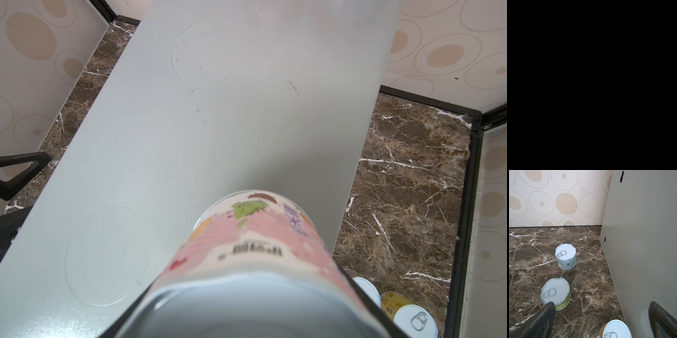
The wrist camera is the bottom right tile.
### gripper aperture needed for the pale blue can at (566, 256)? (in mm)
roughly 69 mm

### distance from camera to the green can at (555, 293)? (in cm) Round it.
Looks like 26 cm.

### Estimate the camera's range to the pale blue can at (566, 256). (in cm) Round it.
Around 34 cm.

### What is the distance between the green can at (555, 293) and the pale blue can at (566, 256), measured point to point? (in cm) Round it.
My estimate is 12 cm.

